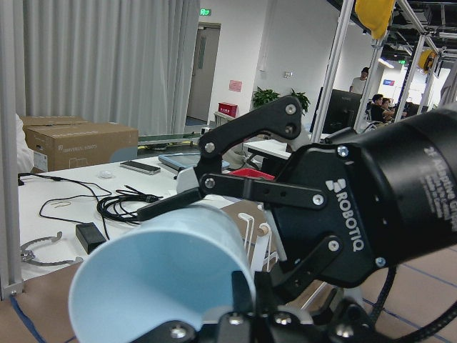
Question: Fingertips to the white IKEA cup, what's the distance? I need it in centimetres.
Answer: 6.7

